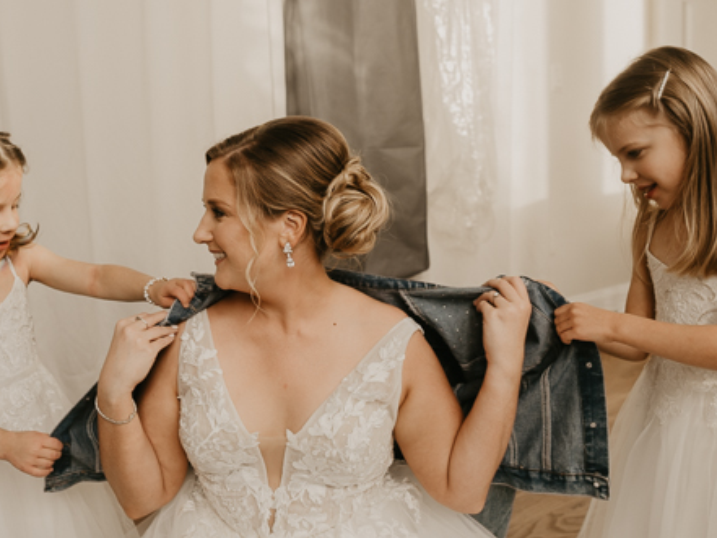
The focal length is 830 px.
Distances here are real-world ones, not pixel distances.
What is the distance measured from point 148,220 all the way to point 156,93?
46 cm

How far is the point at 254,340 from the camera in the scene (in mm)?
1409

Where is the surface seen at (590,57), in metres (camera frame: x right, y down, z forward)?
(1.37, -1.25, 5.14)

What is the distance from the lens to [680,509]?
1758mm

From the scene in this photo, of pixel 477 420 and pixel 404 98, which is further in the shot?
pixel 404 98

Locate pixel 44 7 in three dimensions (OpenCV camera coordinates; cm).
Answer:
(-105, -88, 272)

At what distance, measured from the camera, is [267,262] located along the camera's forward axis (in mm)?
1335

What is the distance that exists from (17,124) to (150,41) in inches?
22.9

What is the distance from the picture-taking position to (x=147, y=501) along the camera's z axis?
1412 mm

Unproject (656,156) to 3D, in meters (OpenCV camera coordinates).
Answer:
(0.59, -0.22, 1.72)

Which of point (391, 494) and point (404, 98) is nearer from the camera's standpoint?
point (391, 494)

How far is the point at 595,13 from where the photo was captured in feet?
16.8

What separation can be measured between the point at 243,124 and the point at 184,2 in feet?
1.68

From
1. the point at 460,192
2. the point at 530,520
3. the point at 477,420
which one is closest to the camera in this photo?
the point at 477,420

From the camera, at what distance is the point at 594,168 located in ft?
17.5

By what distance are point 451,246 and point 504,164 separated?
522 mm

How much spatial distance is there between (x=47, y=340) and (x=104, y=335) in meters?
0.20

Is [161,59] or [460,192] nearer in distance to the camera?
[161,59]

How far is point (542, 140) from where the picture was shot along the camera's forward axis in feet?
15.1

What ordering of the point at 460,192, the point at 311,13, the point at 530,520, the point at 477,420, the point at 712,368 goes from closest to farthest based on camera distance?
the point at 477,420
the point at 712,368
the point at 530,520
the point at 311,13
the point at 460,192

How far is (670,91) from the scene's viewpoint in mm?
1681

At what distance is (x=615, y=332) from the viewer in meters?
1.52

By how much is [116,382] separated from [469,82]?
312 cm
